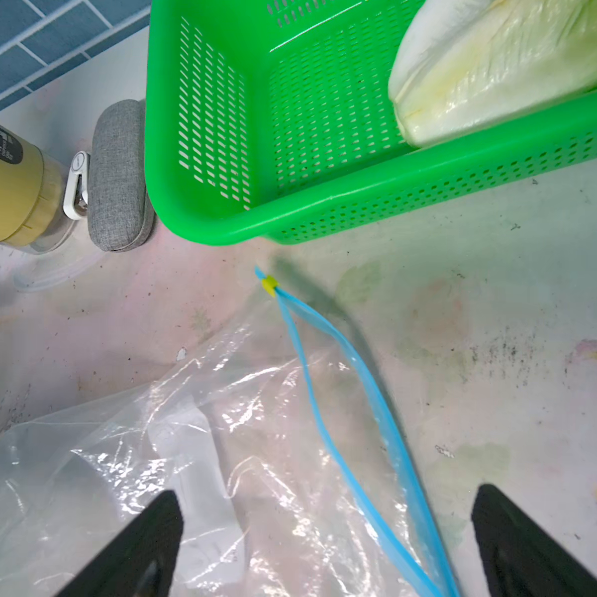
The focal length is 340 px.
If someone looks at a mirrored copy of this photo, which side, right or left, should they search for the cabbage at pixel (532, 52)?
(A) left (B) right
A
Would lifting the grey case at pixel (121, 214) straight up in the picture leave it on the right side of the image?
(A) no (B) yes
A
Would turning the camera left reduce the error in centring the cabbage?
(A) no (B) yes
A
